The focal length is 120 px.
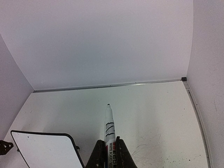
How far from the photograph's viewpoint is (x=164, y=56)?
54.4 cm

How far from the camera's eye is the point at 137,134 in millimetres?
440

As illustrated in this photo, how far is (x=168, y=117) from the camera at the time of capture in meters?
0.457

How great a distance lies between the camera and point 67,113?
24.12 inches

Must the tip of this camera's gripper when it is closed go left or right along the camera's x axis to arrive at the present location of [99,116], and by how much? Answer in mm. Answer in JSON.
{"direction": "left", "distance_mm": 48}

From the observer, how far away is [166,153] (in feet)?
1.150

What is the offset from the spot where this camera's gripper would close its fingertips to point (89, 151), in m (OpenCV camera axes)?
(-0.081, 0.217, 0.335)

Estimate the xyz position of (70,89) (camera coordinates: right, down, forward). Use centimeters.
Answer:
(-25.6, 3.7, 77.4)

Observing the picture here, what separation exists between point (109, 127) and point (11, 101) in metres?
0.928

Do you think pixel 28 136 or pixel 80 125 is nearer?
pixel 28 136

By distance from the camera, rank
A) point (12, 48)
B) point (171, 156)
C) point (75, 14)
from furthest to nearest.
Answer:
1. point (12, 48)
2. point (75, 14)
3. point (171, 156)

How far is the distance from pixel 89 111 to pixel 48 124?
9.65 inches

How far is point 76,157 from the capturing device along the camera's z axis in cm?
29.2

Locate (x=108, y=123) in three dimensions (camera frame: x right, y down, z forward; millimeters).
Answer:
(-1, 38, 112)

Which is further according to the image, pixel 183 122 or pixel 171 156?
pixel 183 122

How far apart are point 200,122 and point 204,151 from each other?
12.8cm

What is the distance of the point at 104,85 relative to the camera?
0.735 m

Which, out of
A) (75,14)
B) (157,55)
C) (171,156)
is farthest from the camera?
(157,55)

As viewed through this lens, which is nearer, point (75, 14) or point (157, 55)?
point (75, 14)

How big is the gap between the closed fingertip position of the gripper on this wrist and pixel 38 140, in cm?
32.8

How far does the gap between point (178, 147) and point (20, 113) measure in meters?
0.973

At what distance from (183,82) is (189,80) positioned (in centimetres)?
3.8

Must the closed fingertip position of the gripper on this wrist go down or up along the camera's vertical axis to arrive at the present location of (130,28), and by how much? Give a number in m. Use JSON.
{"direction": "up", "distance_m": 0.294}

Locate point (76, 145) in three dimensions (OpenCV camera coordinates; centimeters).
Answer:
(-14.2, 26.1, 46.0)

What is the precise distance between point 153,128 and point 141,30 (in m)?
0.419

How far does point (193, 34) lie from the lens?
0.429 m

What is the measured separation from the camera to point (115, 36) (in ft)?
1.705
